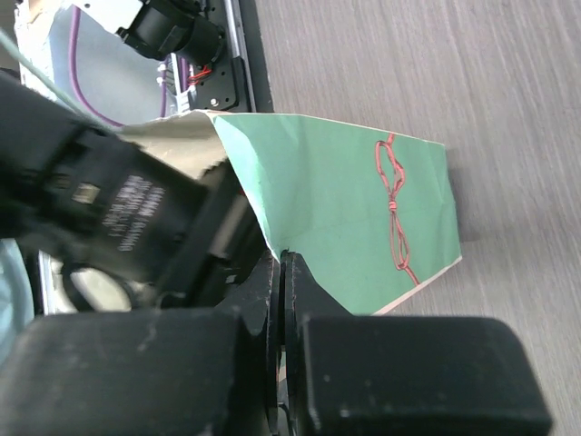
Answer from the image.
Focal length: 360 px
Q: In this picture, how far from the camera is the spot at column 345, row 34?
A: 16.7 inches
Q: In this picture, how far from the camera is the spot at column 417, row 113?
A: 15.1 inches
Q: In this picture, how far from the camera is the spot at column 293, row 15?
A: 18.1 inches
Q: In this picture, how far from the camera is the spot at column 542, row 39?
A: 12.9 inches
